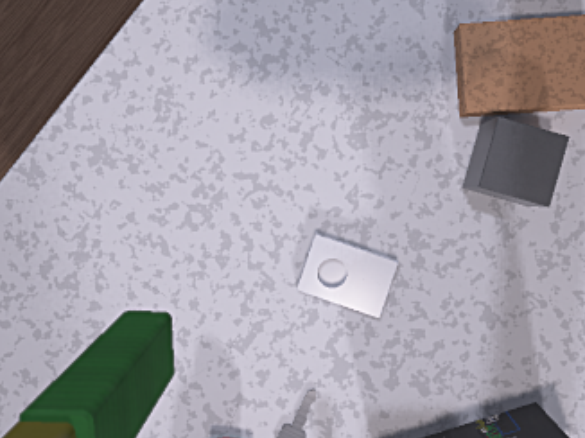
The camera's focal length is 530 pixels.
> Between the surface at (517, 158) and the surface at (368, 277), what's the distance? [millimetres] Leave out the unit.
127
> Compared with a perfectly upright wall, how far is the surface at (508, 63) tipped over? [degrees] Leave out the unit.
90
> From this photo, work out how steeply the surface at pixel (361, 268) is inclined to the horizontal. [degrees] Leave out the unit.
0
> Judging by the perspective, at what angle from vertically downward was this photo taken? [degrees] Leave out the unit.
6
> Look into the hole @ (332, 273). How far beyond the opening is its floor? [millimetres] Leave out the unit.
9
